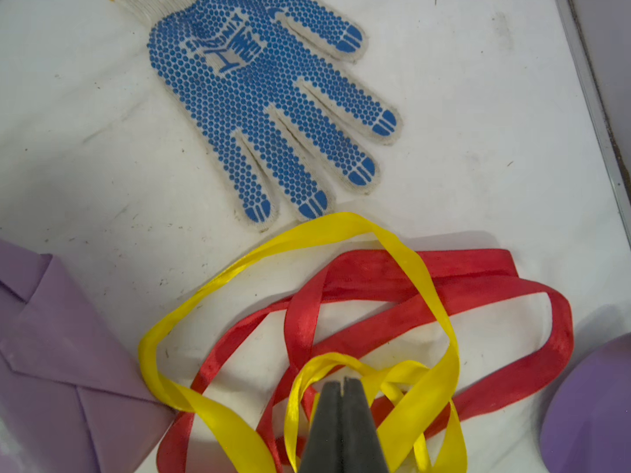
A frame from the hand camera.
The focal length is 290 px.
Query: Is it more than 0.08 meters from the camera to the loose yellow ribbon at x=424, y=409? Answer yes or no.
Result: yes
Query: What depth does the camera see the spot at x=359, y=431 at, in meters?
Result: 0.072 meters
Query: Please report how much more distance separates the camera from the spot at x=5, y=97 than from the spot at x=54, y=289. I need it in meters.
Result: 0.044 meters
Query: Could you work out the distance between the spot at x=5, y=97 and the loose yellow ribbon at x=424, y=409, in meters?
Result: 0.323 meters
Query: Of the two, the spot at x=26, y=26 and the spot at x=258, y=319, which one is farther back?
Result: the spot at x=26, y=26
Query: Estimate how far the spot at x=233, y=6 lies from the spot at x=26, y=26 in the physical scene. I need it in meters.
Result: 0.143 meters
